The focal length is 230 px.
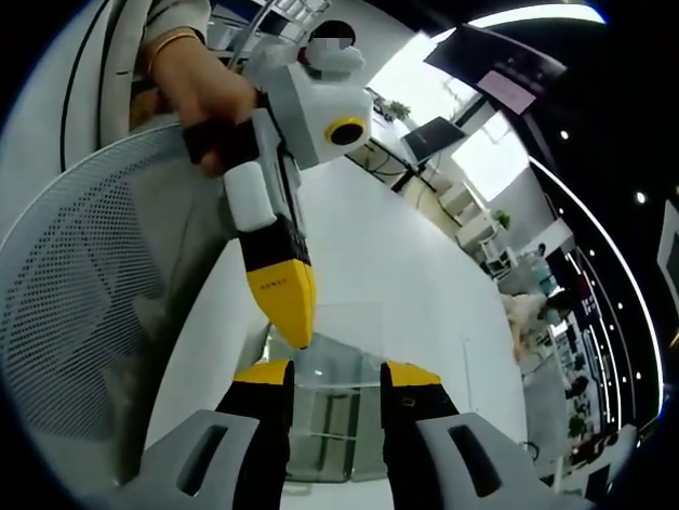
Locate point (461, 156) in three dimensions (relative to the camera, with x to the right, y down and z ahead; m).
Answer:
(2.589, -2.113, 4.064)

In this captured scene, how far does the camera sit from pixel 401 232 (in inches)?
24.44

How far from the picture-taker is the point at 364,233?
498 mm

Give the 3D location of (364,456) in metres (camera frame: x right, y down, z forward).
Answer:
(0.029, 0.227, 0.183)

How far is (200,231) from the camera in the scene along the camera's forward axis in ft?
0.78

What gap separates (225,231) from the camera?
0.29 meters

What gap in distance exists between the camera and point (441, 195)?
14.883 feet

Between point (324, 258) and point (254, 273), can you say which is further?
point (324, 258)

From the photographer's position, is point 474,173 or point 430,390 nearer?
point 430,390

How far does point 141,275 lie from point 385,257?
0.44 meters

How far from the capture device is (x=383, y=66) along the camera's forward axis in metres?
3.11

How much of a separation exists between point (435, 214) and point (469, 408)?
3707mm

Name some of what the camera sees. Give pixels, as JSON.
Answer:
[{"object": "divider", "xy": [343, 327]}]

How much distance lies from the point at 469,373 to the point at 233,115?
24.79 inches

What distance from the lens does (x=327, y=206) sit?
0.47 metres

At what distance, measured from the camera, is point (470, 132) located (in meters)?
3.73

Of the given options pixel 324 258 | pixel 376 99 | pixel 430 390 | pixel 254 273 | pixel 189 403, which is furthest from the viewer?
pixel 376 99

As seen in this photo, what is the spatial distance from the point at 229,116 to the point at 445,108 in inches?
191.06
